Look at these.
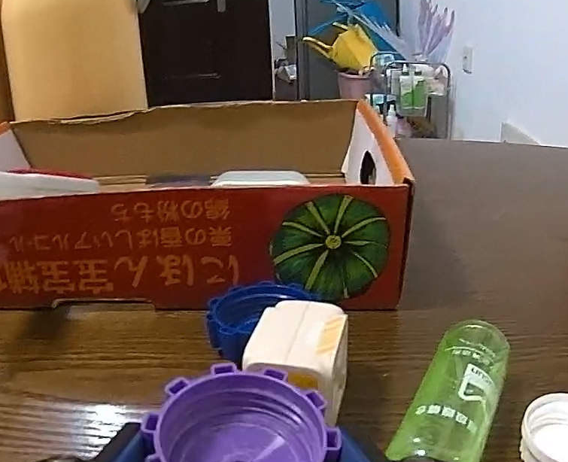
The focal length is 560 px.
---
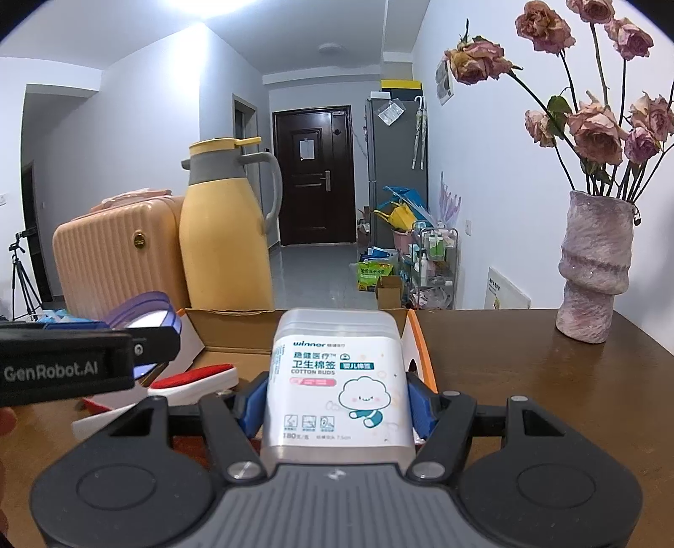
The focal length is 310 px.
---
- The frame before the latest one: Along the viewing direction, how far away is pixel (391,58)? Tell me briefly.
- 223.7cm from the camera.
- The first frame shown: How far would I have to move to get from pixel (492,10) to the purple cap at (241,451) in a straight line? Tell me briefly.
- 167.7cm or so.
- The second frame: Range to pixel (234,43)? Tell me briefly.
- The depth is 238.7cm.
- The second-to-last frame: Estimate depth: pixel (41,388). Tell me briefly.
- Depth: 23.1cm.
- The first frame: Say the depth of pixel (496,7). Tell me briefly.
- Roughly 146.6cm from the viewpoint.
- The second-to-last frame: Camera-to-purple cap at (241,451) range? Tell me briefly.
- Looks like 13.1cm.
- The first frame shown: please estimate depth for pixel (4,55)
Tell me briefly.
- Looks like 49.8cm.
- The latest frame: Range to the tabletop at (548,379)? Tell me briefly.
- About 33.3cm.
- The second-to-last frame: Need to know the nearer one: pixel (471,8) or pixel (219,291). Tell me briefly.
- Pixel (219,291) is nearer the lens.
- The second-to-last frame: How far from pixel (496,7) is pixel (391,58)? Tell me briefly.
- That's roughly 79.2cm.
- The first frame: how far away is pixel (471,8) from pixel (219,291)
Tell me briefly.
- My estimate is 172.8cm.
